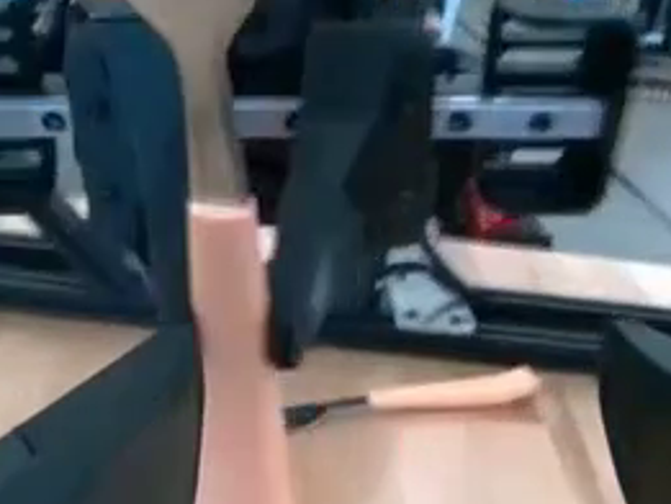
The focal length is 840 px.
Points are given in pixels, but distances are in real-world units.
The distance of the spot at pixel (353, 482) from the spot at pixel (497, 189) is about 25.0 cm.
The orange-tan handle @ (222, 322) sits 14.8 cm from the camera.
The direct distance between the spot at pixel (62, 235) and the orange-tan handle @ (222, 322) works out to 37.9 cm.
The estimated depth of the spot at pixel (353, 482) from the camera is 42.6 cm.
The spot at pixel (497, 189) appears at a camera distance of 21.5 cm.
